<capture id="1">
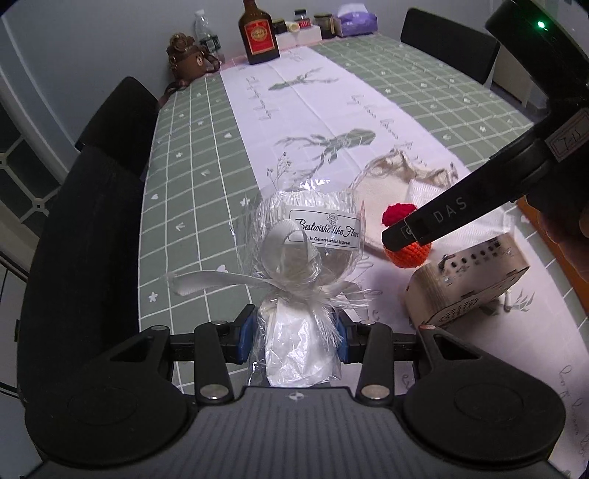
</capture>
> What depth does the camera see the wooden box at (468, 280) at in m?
0.183 meters
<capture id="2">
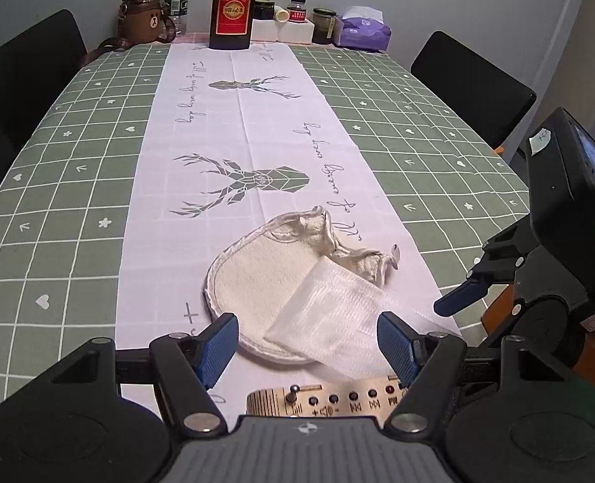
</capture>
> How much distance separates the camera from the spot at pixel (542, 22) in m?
0.935 meters
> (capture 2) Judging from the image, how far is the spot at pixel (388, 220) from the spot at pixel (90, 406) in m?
0.365 meters
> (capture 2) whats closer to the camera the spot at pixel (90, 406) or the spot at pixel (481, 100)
the spot at pixel (90, 406)
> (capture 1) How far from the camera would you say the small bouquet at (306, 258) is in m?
0.117 meters
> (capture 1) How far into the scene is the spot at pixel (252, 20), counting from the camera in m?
0.573 meters
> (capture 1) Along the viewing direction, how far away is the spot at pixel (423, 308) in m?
0.204 meters
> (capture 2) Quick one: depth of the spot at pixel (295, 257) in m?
0.317 meters
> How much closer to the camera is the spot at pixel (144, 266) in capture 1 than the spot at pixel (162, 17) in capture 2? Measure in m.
0.385 meters
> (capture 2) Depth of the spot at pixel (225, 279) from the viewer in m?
0.287 meters
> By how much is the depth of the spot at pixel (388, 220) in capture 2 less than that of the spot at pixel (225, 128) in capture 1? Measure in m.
0.105 meters
